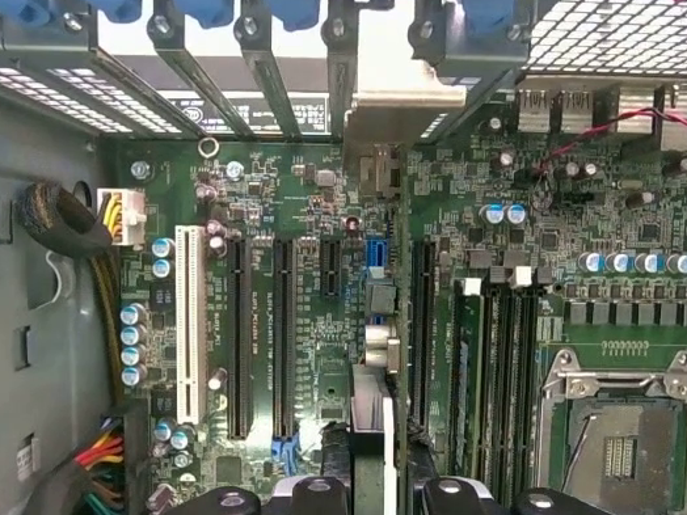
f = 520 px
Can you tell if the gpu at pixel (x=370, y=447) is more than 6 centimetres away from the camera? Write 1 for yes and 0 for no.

1

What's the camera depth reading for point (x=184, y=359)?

about 21.8 centimetres

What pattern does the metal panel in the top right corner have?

A grid of small holes

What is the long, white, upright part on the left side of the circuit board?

An expansion slot

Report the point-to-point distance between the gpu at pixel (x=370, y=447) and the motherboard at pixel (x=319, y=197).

about 12.8 centimetres

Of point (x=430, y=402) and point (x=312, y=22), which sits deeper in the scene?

point (x=430, y=402)

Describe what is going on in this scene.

A gripper is holding an expansion card edge-on inside an open desktop computer case. Below it is a green motherboard with expansion slots, memory slots and capacitors. Bundles of cables run along the left side of the case.

